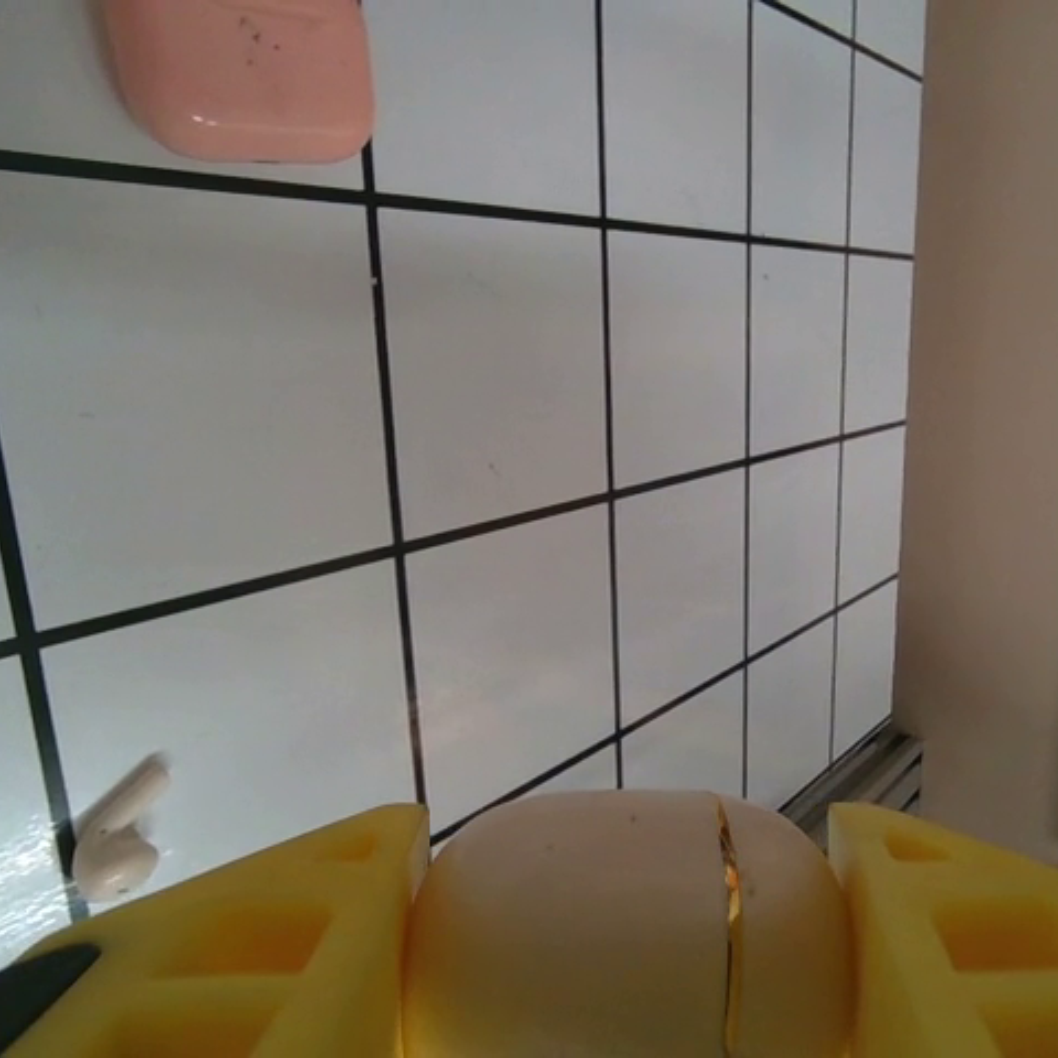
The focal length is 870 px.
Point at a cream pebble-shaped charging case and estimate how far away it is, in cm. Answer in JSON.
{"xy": [607, 915], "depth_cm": 7.4}
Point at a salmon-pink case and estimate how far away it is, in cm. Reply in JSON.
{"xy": [232, 78], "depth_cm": 18.8}
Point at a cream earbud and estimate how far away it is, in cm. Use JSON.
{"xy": [117, 834], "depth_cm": 20.7}
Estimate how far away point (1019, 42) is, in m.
0.525
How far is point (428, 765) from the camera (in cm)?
28.3
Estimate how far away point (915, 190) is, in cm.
52.0
